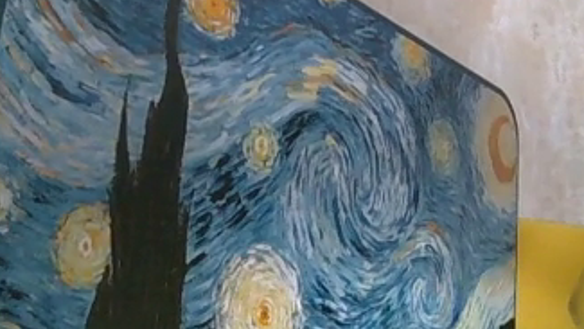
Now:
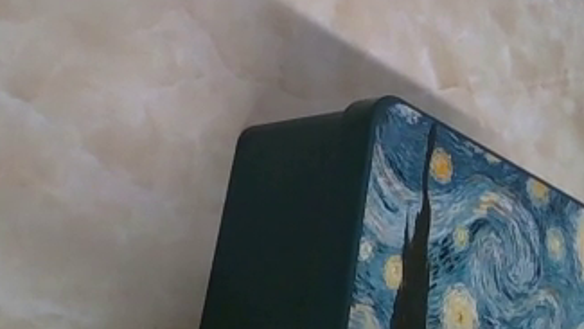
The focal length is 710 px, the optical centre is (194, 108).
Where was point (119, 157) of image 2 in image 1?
out of view
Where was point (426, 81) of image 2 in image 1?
out of view
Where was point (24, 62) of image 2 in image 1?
out of view
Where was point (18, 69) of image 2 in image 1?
out of view
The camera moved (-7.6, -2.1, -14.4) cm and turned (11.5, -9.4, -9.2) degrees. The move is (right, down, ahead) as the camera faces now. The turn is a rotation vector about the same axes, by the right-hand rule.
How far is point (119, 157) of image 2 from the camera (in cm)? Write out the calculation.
Same point in image 1: out of view, so can't triangulate
Depth ~ 26.6 cm
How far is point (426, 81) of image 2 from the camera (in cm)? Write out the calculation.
Same point in image 1: out of view, so can't triangulate
Depth ~ 38.9 cm
